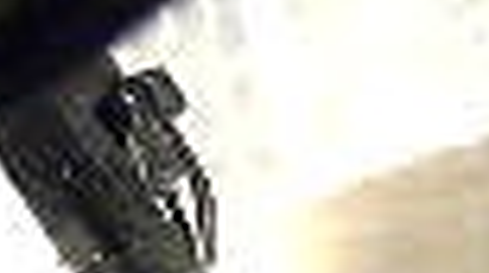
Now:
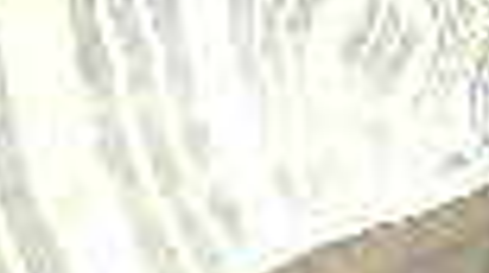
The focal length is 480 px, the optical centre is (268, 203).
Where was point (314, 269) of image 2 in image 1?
[446, 198]
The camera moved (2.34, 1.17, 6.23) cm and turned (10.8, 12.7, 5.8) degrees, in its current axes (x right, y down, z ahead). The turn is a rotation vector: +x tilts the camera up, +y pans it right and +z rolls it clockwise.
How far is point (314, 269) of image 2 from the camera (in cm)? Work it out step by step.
Match in image 1: (446, 198)
Lens distortion: too large to triangulate
Estimated depth ≈ 23.5 cm
